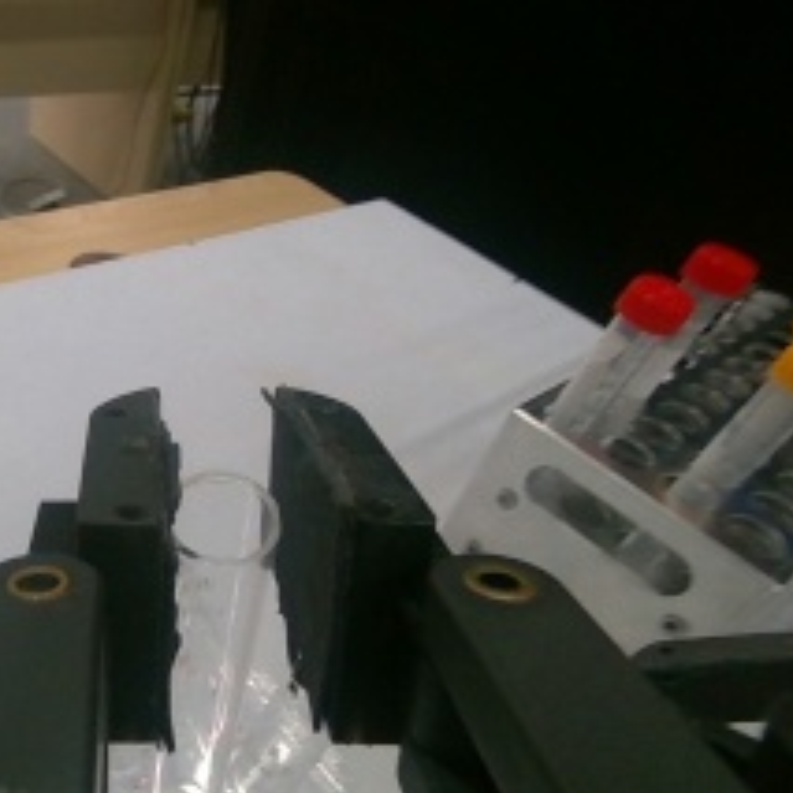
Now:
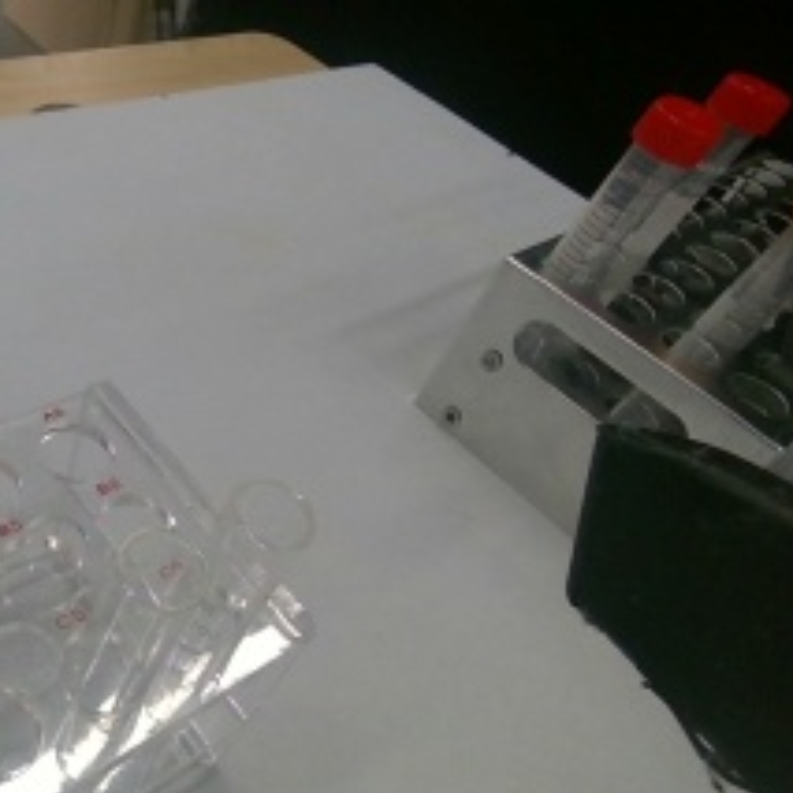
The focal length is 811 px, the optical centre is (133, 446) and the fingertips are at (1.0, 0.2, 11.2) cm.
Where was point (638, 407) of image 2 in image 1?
[645, 542]
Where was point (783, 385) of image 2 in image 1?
[780, 523]
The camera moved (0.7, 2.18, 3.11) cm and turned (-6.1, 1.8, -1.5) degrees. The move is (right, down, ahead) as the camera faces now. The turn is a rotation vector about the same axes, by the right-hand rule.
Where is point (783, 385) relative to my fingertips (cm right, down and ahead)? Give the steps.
Same point in image 1: (780, 523)
Lens distortion: small
Without the rotation = (780, 523) rotated by (6.1, -1.8, 1.5) degrees = (735, 452)
Shift in y = 452 - 385 = 67 px
Pixels from centre = 452 - 446 = 6 px
Depth = (focal length × move down - pixels from centre × move ahead) / shift = (811 × 2.18 - 6 × 3.11) / 67 = (1767.98 - 18.66) / 67 = 1749.32 / 67 = 26.1 cm
Right of the camera ≈ 21.2 cm
Down from the camera ≈ -2.0 cm
From the fingertips = (right, down, depth) - fingertips = (21.2, -2.0, 26.1) - (1.0, 0.2, 11.2) = (20.2, -2.2, 14.9) cm
Between the fingers? no
